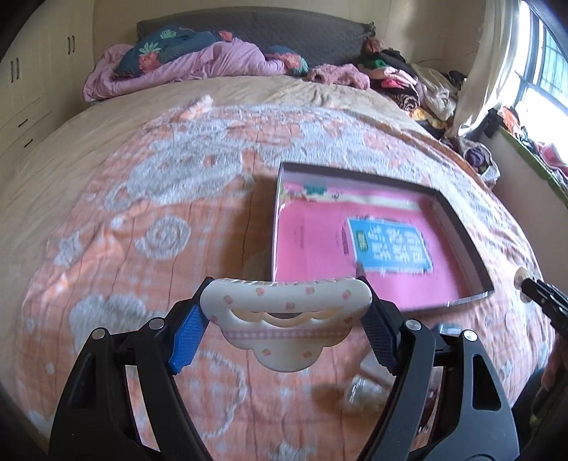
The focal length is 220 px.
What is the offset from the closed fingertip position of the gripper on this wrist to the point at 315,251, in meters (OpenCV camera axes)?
(0.037, -0.005, 0.121)

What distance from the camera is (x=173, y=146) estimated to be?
0.39m

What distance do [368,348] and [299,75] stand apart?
58.34 inches

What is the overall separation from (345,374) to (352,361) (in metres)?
0.01

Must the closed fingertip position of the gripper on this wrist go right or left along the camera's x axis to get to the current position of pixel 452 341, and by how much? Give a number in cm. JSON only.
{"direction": "right", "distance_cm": 6.6}

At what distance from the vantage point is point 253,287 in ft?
0.29

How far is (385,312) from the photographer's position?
77 mm

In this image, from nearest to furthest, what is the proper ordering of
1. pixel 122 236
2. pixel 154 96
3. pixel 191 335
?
1. pixel 191 335
2. pixel 122 236
3. pixel 154 96

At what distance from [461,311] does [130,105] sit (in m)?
1.25

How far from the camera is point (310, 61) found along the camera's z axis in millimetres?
1447

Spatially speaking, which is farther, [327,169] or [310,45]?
[310,45]

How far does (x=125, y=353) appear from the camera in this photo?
0.05 metres

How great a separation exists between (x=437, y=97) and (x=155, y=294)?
1.90m

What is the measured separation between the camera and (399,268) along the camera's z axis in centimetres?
24.3

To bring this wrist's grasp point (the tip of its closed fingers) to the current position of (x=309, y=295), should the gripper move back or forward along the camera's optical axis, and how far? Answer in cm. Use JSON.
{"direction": "back", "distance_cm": 4.5}

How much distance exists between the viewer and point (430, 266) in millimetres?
252

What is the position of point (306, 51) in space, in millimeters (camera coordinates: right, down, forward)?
(190, -1461, 1388)

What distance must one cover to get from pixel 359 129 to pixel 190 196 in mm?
526

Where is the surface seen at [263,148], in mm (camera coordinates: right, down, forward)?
(-37, -150, 404)

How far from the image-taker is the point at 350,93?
38.95 inches

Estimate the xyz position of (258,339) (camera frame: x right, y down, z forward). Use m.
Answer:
(-0.010, 0.046, 0.081)

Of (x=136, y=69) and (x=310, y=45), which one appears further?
(x=310, y=45)

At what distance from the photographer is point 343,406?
133 millimetres

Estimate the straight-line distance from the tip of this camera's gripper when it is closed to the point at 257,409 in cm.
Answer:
11.9

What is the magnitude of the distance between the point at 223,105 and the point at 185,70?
0.73m

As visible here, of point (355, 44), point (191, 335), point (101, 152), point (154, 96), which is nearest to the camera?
point (191, 335)

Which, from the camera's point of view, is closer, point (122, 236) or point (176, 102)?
point (122, 236)
